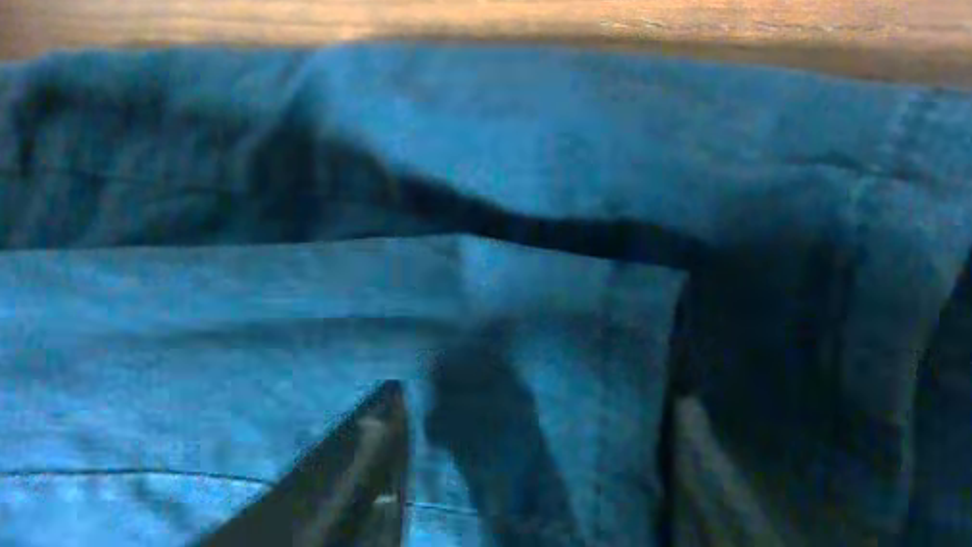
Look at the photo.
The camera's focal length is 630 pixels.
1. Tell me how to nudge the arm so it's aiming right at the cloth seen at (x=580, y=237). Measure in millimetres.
right by 8 millimeters; up by 18 millimeters
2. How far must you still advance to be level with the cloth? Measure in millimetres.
approximately 29 millimeters
